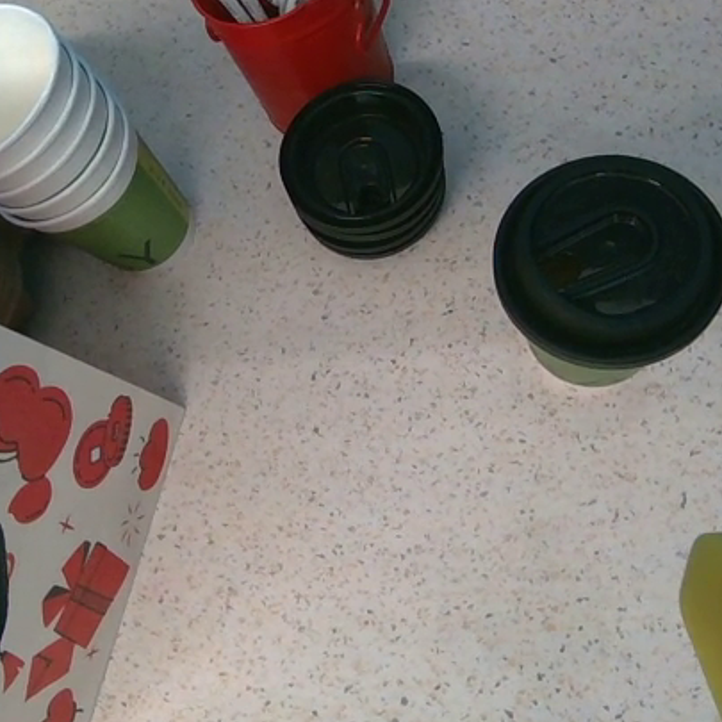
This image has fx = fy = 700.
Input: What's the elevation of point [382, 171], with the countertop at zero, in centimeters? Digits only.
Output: 4.8
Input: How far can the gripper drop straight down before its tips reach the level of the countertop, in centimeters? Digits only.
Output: 28.8
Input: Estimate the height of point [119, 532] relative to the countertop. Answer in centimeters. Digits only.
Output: 3.1
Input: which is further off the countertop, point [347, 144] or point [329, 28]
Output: point [329, 28]
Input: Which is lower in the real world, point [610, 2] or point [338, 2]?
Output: point [610, 2]
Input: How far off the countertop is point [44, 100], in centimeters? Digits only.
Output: 17.2
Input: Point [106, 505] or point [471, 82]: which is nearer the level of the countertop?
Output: point [471, 82]
